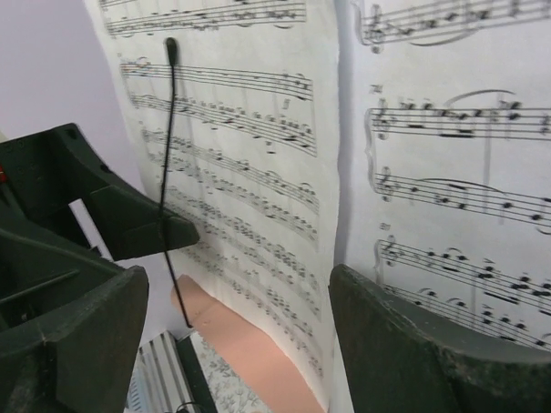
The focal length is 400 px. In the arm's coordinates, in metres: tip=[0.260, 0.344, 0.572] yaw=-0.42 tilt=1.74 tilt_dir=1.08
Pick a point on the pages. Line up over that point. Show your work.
Pages: pixel (488, 182)
Going straight down, the gripper lands at: (320, 400)
Error right in the image ≈ 0.078 m
Error up in the image ≈ -0.027 m, ignoring height (the point only appears above the landing spot because of the viewpoint)
Image right, in the arm's axes = (cos(yaw), sin(yaw)) = (cos(-0.42), sin(-0.42)) = (0.913, -0.408)
Image up, in the arm's axes = (-sin(yaw), cos(yaw)) = (0.408, 0.913)
Move = error right × image right + error up × image up = 0.078 × (0.913, -0.408) + (-0.027) × (0.408, 0.913) = (0.060, -0.056) m
New position = tip + move = (0.260, 0.344) + (0.060, -0.056) = (0.320, 0.288) m
Distance to move = √(0.060² + (-0.056)²) = 0.082 m
Lined up to begin with (within 0.02 m)? 0.082 ≥ 0.02, so no
